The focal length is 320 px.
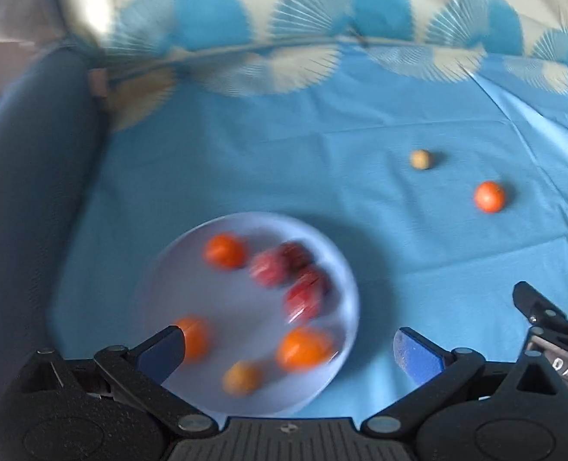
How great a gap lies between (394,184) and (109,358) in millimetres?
337

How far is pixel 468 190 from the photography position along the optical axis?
339mm

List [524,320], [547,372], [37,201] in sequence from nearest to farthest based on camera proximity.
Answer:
[547,372] < [524,320] < [37,201]

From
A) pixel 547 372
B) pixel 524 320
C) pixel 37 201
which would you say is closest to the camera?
pixel 547 372

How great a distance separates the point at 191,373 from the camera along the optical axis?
247mm

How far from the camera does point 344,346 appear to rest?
241 mm

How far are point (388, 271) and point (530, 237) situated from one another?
0.623ft

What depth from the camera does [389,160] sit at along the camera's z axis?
1.227ft

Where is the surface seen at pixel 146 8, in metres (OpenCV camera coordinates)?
(-0.230, -0.377, 0.409)

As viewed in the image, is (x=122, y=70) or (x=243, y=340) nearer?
(x=243, y=340)

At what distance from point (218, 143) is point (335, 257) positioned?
0.777 ft

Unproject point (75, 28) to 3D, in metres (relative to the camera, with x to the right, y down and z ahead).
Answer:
(-0.376, -0.373, 0.403)

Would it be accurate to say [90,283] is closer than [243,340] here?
No

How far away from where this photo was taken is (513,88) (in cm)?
44.7

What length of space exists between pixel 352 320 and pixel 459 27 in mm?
602

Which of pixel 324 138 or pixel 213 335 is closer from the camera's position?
pixel 213 335

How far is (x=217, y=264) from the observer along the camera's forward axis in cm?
29.6

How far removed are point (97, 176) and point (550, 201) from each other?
2.089 feet

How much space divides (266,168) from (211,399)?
264 mm

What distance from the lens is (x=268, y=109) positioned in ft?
1.466

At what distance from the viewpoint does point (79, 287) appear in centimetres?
31.0

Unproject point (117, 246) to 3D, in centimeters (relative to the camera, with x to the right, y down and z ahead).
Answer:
(-19.4, 1.6, 33.9)

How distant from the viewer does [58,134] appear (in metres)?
0.361
